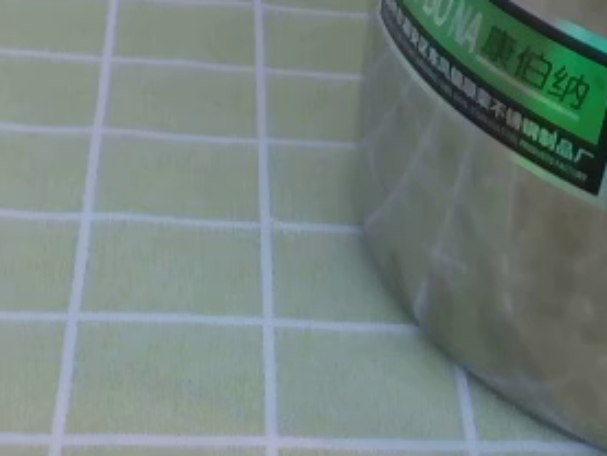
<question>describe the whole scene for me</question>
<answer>A shiny silver container with rounded sides sits at the right of the view, partly cut off by the frame. It has a green and black label with Chinese writing on it. The surface under it is pale green with a grid of white lines.</answer>
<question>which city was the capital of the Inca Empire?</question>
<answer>Cusco</answer>
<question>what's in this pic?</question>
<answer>Part of a shiny, rounded metal container with a label, on a pale green surface with white grid lines.</answer>
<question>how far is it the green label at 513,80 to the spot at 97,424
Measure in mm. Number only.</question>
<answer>128</answer>
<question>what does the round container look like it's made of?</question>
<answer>It looks like shiny metal, probably stainless steel.</answer>
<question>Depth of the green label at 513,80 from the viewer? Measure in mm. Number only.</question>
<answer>285</answer>
